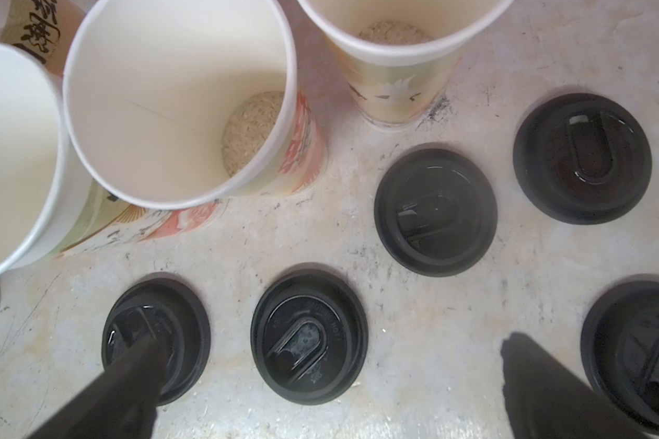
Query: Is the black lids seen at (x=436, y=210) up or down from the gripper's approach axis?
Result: Down.
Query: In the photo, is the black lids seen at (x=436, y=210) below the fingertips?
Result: No.
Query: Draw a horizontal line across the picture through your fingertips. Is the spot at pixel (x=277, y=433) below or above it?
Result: Below.
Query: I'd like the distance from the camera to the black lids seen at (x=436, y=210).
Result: 25.5 cm.
